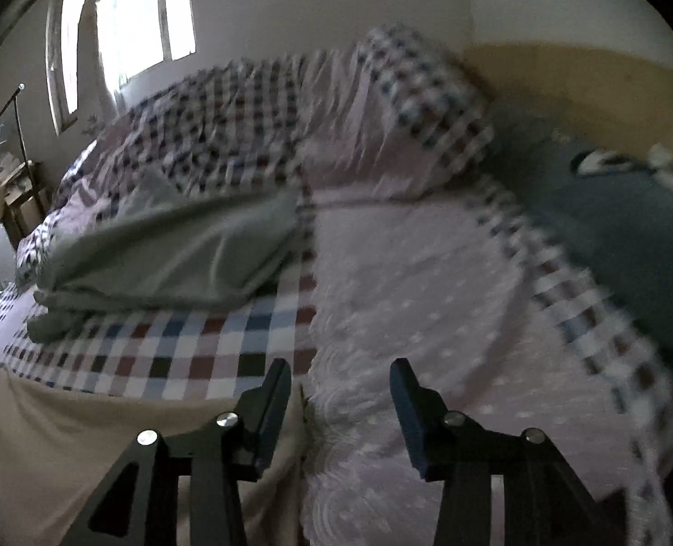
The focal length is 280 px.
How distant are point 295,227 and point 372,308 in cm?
14.6

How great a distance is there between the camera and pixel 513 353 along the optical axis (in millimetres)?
198

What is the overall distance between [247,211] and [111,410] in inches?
10.52

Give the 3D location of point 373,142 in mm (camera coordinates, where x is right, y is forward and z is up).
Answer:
(67, 480, 243)

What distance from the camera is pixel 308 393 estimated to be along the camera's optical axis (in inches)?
7.74

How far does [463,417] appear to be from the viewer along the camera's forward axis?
0.238ft

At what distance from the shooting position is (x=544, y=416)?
0.141 m

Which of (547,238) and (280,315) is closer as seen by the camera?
(280,315)

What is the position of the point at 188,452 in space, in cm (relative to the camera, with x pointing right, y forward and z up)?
(-4.3, 6.0, -5.0)

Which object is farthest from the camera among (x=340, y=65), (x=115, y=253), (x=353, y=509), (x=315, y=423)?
(x=340, y=65)

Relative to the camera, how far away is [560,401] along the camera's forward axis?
0.146 metres

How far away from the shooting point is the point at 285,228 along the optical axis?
330 mm

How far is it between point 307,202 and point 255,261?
0.194 m

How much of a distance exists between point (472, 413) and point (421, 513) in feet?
0.271

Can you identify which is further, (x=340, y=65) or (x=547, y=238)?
(x=340, y=65)

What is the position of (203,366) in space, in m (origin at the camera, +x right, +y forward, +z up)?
(-0.121, 0.224, -0.082)

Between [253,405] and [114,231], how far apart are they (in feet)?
1.144

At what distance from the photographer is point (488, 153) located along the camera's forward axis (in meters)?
0.437

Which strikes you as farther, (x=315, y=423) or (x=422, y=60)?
(x=422, y=60)

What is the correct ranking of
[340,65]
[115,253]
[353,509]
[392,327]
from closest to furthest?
[353,509] < [392,327] < [115,253] < [340,65]

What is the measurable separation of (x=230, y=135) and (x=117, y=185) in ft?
1.095

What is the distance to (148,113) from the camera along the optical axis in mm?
605

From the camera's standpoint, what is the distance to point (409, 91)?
41.7 centimetres
